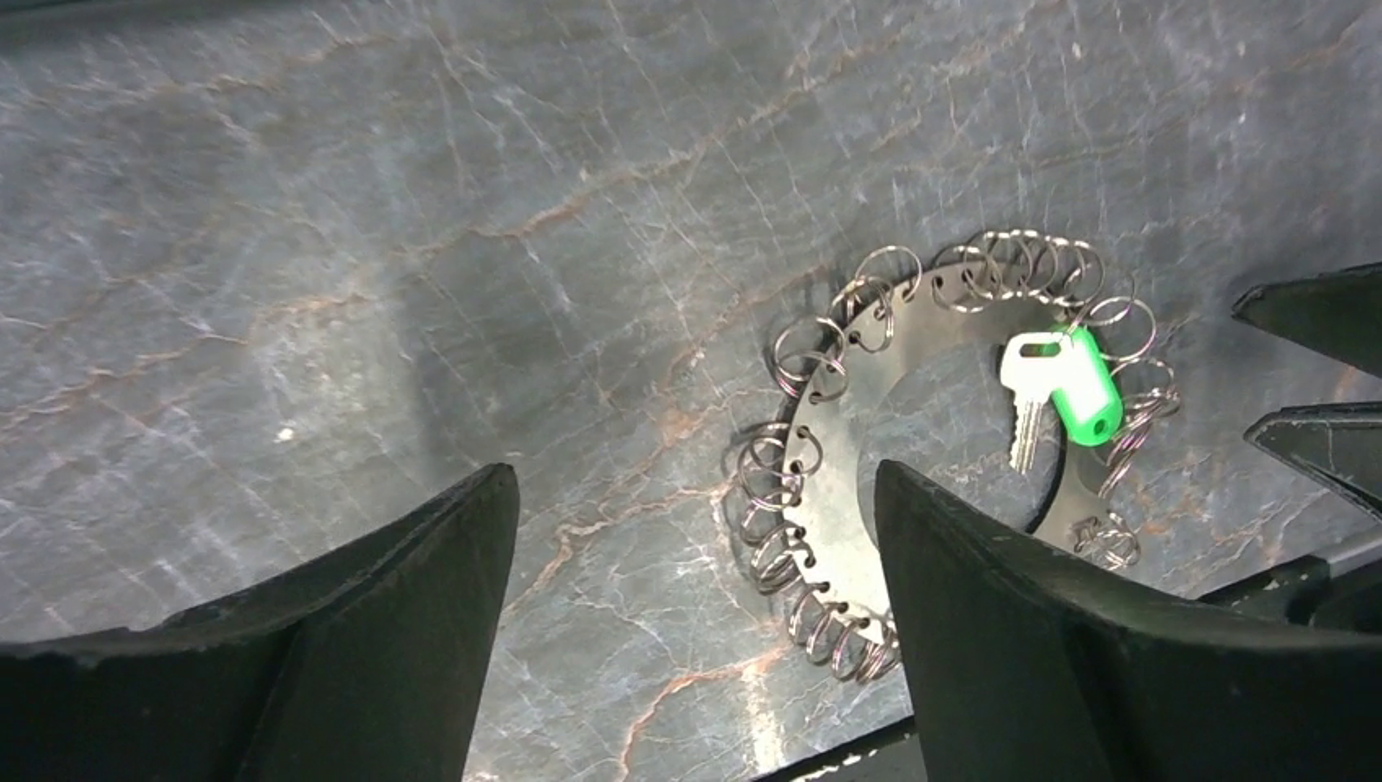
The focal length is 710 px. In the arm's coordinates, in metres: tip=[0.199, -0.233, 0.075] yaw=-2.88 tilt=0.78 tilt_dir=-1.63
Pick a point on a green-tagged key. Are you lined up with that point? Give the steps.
Green-tagged key: at (1086, 399)
Going straight down, the gripper lands at: (630, 425)
Error right in the image ≈ 0.163 m
Error up in the image ≈ 0.001 m
Image right, in the arm's axes = (cos(yaw), sin(yaw)) = (cos(-2.88), sin(-2.88)) = (-0.966, -0.259)
Image up, in the arm's axes = (-sin(yaw), cos(yaw)) = (0.259, -0.966)
Move = error right * image right + error up * image up = 0.163 * (-0.966, -0.259) + 0.001 * (0.259, -0.966) = (-0.157, -0.043) m
New position = tip + move = (0.199, -0.233) + (-0.157, -0.043) = (0.042, -0.276) m
Distance to move = sqrt((-0.157)^2 + (-0.043)^2) = 0.163 m
Lined up (within 0.02 m)? 0.163 >= 0.02, so no
